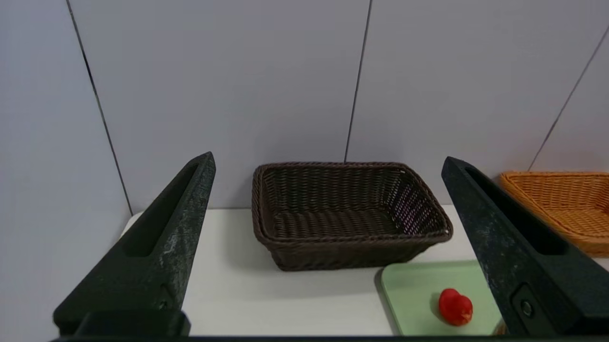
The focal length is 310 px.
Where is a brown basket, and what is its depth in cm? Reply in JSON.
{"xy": [348, 215], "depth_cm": 58.8}
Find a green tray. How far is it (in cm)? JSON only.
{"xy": [413, 281], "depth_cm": 48.1}
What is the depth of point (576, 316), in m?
0.062
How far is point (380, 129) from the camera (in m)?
0.550
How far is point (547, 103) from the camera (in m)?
0.556
